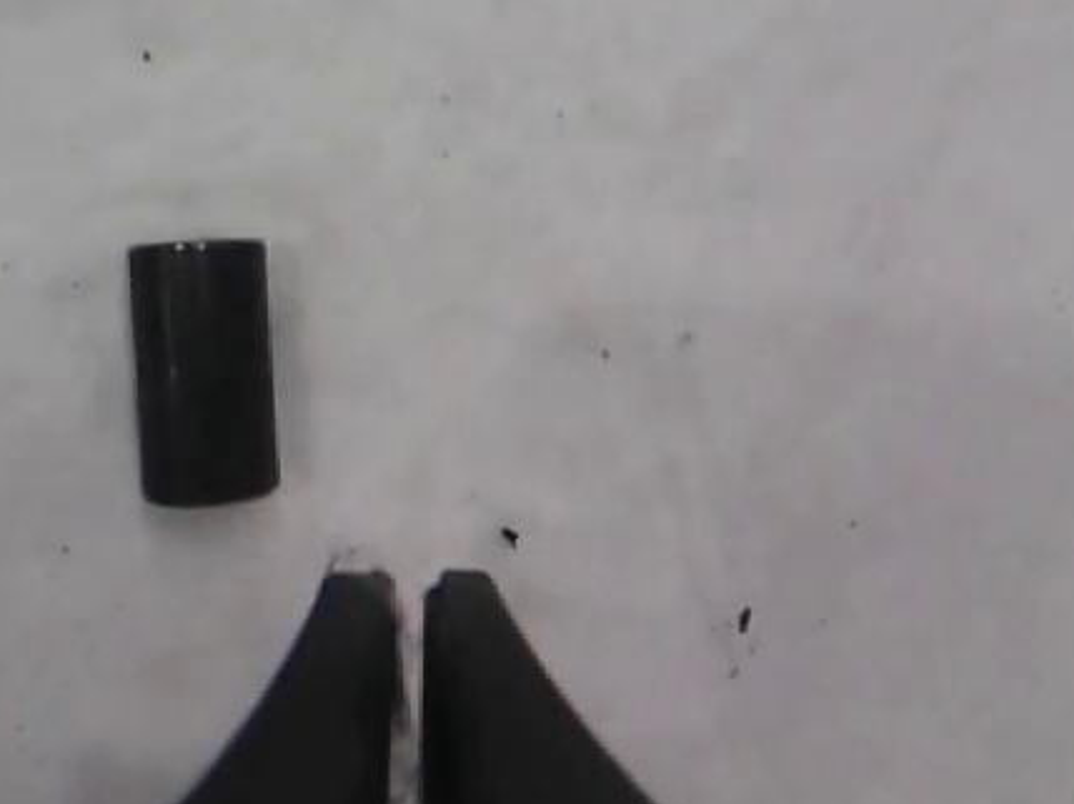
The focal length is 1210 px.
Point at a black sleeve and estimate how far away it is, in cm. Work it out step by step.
Position in the image: (201, 371)
Endpoints: (196, 240), (212, 505)
Apparent size = sqrt((212 - 196)^2 + (505 - 240)^2) = 265 px
Actual size ≈ 3.5 cm
Depth = focal length * actual size / apparent size = 1210 * 3.5 / 265 = 16.0 cm
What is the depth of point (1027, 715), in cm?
19.0
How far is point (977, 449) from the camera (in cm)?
18.7
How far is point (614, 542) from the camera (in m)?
0.18
